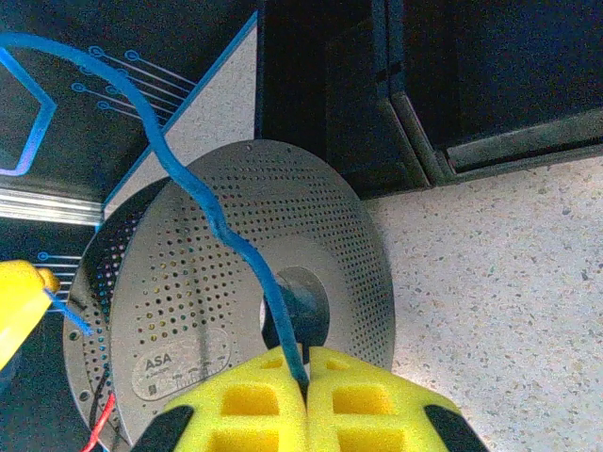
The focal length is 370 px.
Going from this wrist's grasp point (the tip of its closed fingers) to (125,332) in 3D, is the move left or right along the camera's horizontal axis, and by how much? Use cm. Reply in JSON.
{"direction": "left", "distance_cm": 6.9}

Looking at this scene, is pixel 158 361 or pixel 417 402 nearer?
pixel 417 402

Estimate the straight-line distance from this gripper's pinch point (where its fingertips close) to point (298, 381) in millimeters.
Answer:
21

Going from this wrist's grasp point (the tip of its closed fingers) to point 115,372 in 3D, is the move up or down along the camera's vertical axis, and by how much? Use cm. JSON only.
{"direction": "down", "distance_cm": 1.8}

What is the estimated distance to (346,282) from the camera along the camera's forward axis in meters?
0.23

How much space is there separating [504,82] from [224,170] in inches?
7.39

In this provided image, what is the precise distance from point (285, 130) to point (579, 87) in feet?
0.64

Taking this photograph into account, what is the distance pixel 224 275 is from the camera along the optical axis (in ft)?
0.56

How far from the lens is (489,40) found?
24.4 cm

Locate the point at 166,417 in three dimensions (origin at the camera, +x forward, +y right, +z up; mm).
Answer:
(61, -23, -31)

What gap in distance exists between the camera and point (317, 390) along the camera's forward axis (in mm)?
69

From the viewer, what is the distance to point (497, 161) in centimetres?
20.7

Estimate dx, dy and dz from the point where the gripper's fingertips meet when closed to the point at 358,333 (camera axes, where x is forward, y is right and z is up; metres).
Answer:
(0.144, 0.034, -0.032)

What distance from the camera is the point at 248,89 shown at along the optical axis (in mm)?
442

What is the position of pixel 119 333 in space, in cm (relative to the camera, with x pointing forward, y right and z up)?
(13.8, -6.9, -3.9)

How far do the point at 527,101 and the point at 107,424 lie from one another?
31.7cm

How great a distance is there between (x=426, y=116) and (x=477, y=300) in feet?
0.40

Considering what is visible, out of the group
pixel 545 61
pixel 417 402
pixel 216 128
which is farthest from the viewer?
pixel 216 128

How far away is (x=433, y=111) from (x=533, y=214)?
0.09 meters

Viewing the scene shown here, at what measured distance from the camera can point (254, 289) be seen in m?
0.18

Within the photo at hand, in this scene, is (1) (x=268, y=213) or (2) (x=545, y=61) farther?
(2) (x=545, y=61)

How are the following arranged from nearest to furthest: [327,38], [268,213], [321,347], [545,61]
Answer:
[321,347], [268,213], [545,61], [327,38]

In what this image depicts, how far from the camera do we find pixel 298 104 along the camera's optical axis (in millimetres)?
314

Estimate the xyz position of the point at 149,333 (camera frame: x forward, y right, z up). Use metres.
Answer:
(0.145, -0.061, -0.041)

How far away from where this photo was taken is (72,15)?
42.9 centimetres

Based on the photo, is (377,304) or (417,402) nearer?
(417,402)

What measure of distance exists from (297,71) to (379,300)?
8.03 inches
